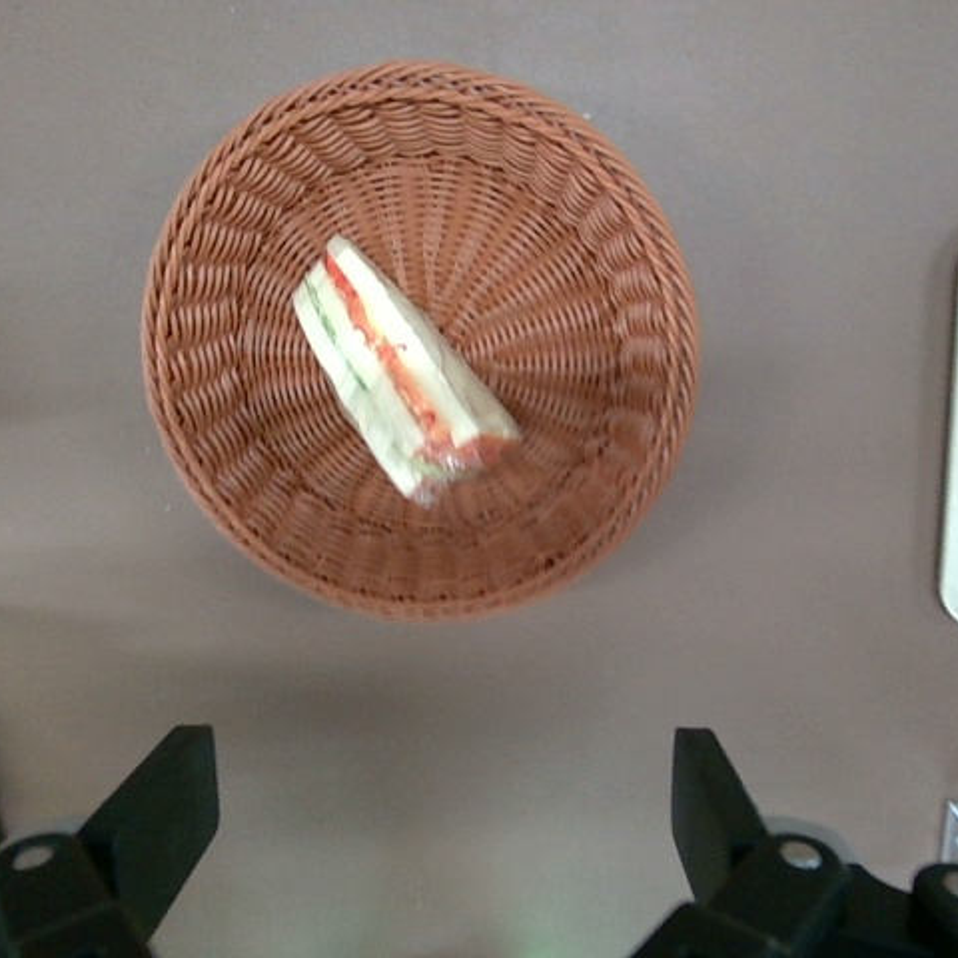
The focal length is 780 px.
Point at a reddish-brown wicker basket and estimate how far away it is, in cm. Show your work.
Pixel: (224, 300)
Endpoints: (337, 76), (500, 607)
Size in pixels = √((500 − 337)² + (607 − 76)²) = 555 px
True size ≈ 28.8 cm
Distance = focal length × true size / size in pixels = 780 × 28.8 / 555 = 40.5 cm
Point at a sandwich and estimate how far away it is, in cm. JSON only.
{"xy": [402, 376], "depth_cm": 36.4}
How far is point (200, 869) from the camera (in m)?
0.578
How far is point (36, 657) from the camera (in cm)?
52.0
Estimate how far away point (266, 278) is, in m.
0.431
